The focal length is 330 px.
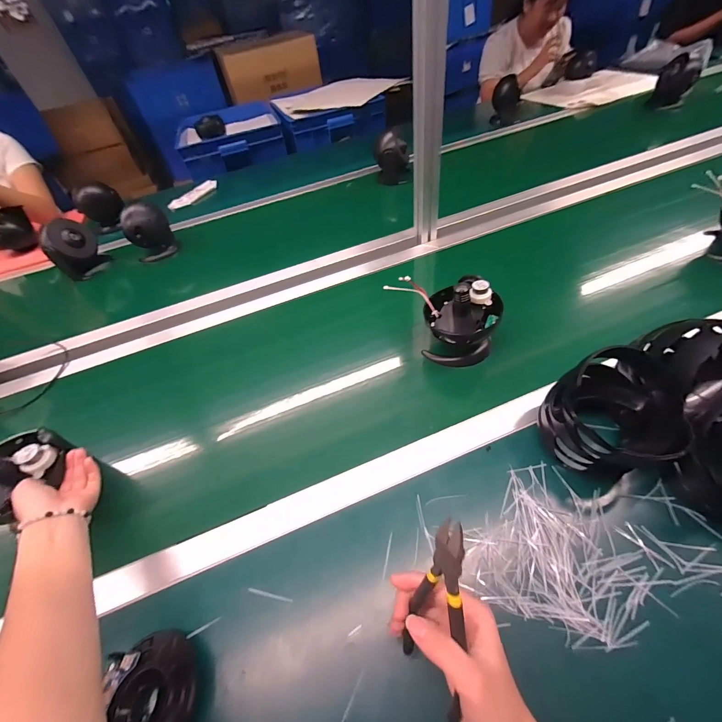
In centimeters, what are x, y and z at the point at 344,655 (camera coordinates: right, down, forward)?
(-1.6, 28.4, 31.4)

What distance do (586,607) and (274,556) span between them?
0.32 meters

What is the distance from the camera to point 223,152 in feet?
4.30

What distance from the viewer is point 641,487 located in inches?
15.38

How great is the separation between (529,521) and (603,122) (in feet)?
5.27

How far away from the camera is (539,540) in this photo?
354mm

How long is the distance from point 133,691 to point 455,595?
0.33 metres

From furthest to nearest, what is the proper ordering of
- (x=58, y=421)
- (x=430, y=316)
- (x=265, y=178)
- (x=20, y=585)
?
(x=265, y=178) → (x=58, y=421) → (x=430, y=316) → (x=20, y=585)

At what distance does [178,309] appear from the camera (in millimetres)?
780

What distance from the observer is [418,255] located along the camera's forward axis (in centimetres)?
80.4

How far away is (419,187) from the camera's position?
689 mm

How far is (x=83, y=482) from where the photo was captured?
41.5cm

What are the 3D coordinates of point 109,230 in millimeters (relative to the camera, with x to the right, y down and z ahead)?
(-857, -443, 1110)

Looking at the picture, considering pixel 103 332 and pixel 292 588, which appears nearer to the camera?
pixel 292 588

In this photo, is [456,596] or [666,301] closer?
[456,596]

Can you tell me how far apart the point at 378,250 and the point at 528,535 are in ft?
2.30

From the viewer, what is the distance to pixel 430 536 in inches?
14.64

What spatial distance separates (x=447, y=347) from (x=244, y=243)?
2.822ft

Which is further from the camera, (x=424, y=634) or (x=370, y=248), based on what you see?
(x=370, y=248)

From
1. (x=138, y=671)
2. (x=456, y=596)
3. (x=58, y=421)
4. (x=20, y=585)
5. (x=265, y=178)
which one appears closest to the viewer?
(x=456, y=596)

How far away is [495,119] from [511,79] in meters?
0.13

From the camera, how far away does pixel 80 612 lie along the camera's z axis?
0.29 metres

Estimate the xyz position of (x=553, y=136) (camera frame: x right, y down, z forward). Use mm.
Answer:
(819, -955, 1383)
